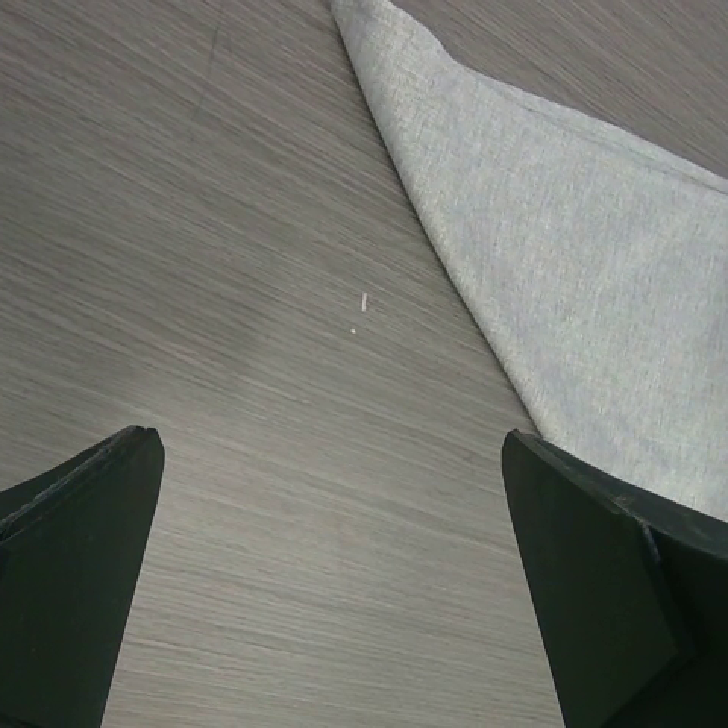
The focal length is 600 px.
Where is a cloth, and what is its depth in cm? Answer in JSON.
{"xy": [648, 296], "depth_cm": 41.7}
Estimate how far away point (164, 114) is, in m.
0.29
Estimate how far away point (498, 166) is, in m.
0.36
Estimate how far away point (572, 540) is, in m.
0.11
